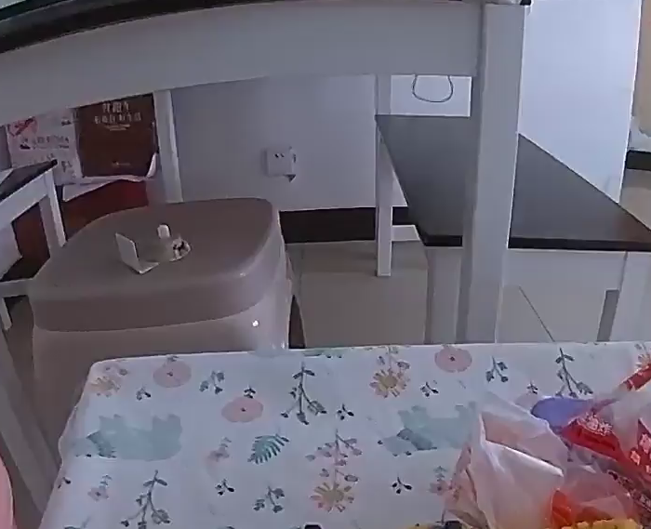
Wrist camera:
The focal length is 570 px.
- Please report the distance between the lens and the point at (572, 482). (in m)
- ~0.190 meters.
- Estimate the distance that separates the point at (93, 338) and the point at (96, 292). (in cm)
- ~4.7 centimeters.
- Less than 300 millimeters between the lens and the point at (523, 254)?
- No.
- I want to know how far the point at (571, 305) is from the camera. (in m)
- ~1.442 meters.
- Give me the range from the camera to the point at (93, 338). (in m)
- ~0.541 meters.
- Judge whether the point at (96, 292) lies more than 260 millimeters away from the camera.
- Yes.
